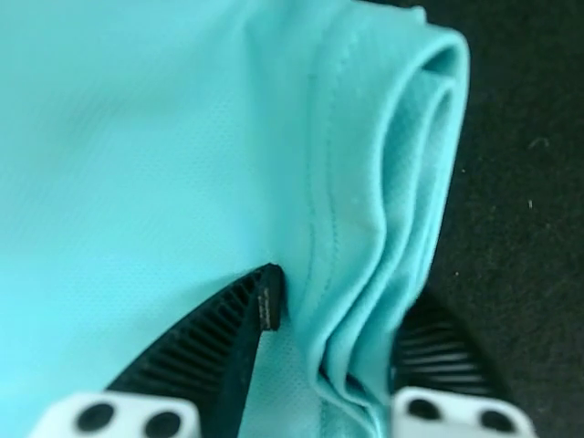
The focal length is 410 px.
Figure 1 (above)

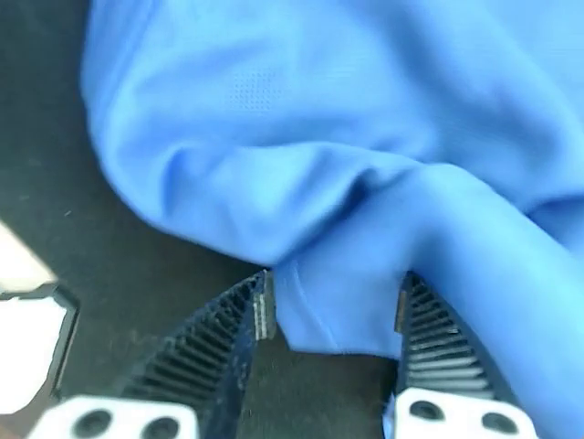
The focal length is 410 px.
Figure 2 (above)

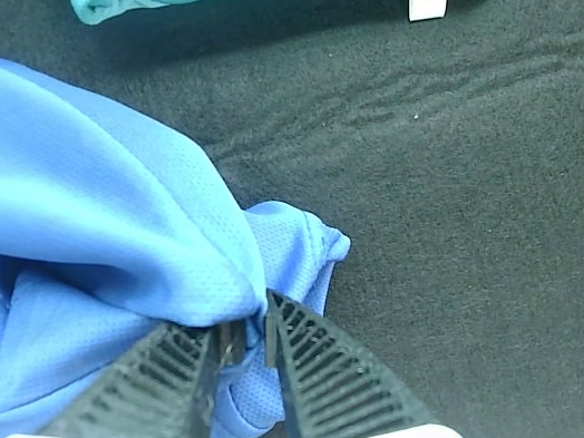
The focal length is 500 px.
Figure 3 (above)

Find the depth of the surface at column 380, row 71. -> 192 millimeters
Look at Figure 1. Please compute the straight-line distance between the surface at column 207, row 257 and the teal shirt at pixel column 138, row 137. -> 38 millimeters
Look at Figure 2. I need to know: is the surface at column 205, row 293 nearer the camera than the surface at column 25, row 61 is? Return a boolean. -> false
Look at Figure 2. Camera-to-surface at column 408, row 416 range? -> 75 millimeters
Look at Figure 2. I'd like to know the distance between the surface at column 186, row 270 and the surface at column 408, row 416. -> 139 millimeters
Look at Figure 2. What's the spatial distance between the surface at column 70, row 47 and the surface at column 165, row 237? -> 86 millimeters
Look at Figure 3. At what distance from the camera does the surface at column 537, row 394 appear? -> 188 millimeters
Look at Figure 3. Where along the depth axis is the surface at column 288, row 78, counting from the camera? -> 189 millimeters
